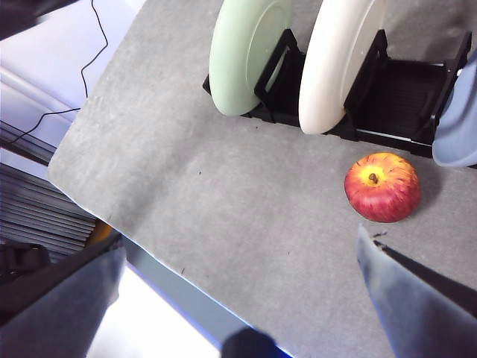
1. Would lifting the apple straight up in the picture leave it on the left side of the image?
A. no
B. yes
A
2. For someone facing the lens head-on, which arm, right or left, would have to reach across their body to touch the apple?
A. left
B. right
B
